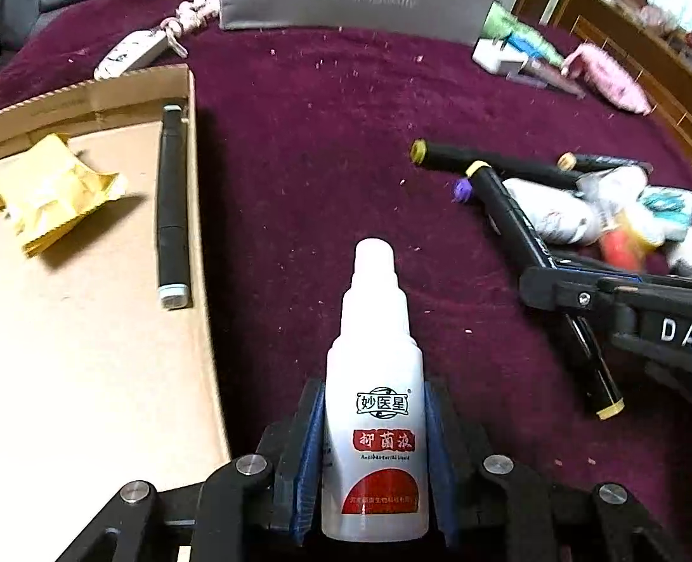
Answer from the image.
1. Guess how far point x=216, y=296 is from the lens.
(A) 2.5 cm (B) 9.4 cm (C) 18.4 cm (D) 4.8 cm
(C)
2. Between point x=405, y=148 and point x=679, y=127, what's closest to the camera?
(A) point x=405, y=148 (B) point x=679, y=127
(A)
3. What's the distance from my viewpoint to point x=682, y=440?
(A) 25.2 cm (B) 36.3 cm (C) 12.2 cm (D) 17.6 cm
(D)
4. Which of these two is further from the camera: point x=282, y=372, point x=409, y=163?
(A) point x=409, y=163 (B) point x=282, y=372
(A)
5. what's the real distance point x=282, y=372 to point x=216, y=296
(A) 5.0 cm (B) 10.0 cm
(A)
